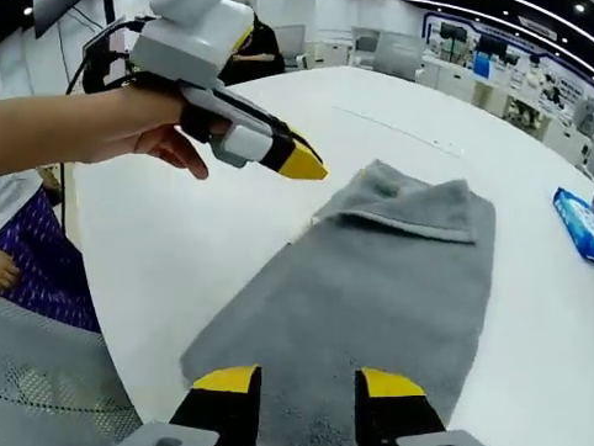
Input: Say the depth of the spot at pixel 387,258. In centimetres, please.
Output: 22.7 centimetres
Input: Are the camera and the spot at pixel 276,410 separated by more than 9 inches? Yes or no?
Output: no
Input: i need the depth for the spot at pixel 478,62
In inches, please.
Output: 76.9 inches
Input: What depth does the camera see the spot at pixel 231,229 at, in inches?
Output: 11.0 inches
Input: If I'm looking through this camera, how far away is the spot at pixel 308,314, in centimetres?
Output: 19.3 centimetres
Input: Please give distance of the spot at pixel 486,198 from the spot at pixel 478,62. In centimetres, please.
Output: 299.3 centimetres
